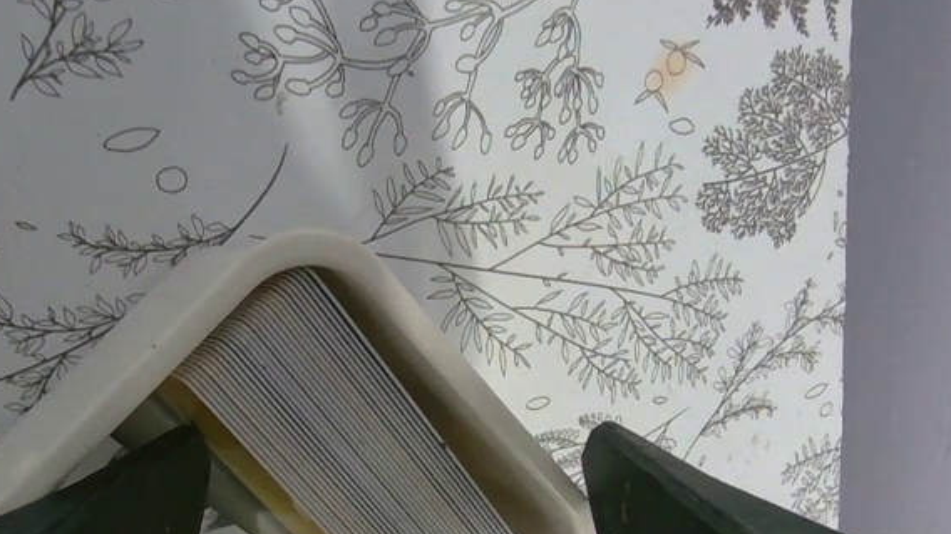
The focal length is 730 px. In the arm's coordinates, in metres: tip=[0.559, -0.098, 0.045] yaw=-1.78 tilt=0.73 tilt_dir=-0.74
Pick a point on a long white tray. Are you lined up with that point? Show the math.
Long white tray: at (307, 250)
Where the gripper would land, going straight down: (394, 437)
Error right in the picture ≈ -0.021 m
Error up in the picture ≈ 0.042 m
Picture right, in the arm's axes = (cos(yaw), sin(yaw)) = (cos(-1.78), sin(-1.78)) = (-0.208, -0.978)
Picture up, in the arm's axes = (-sin(yaw), cos(yaw)) = (0.978, -0.208)
Move = error right × picture right + error up × picture up = -0.021 × (-0.208, -0.978) + 0.042 × (0.978, -0.208) = (0.045, 0.012) m
New position = tip + move = (0.559, -0.098) + (0.045, 0.012) = (0.604, -0.086) m
Length of the move = √(0.045² + 0.012²) = 0.047 m
Lined up (within 0.02 m)? 0.047 ≥ 0.02, so no
